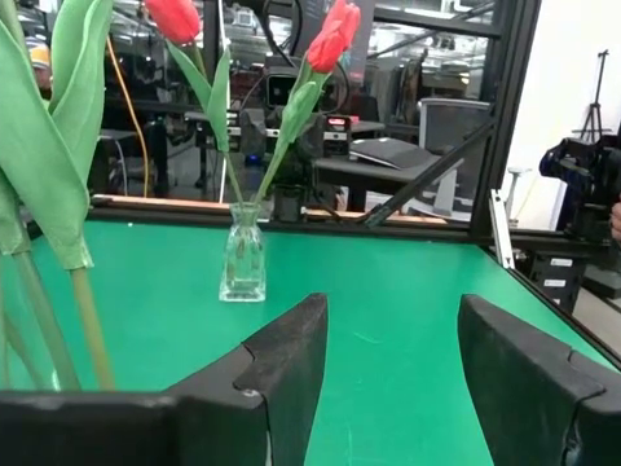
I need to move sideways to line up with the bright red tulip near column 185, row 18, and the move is one hundred forty-nine millimetres left.
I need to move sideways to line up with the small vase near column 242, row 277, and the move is one hundred forty-seven millimetres left.
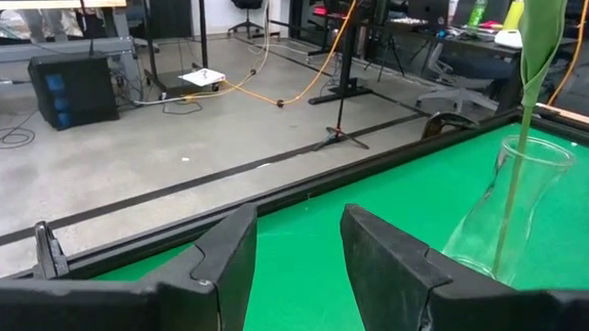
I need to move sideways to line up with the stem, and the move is one hundred sixty-five millimetres right.
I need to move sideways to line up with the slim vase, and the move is one hundred eighty-four millimetres right.
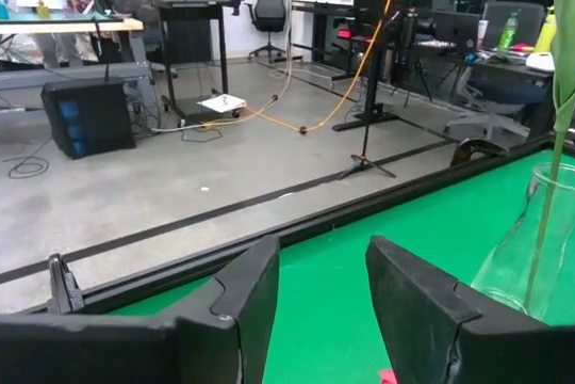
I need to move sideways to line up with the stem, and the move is one hundred sixty-four millimetres right.
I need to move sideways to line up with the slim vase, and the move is one hundred eighty-eight millimetres right.
